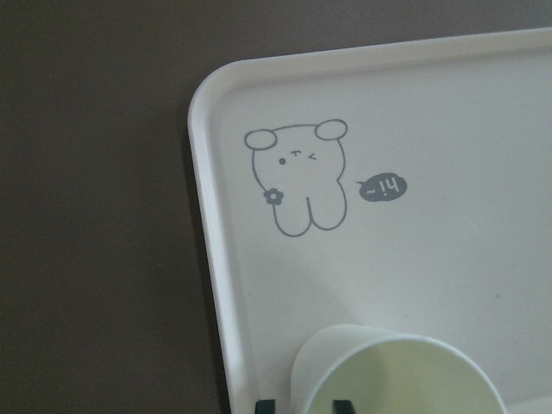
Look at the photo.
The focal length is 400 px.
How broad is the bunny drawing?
4.8 cm
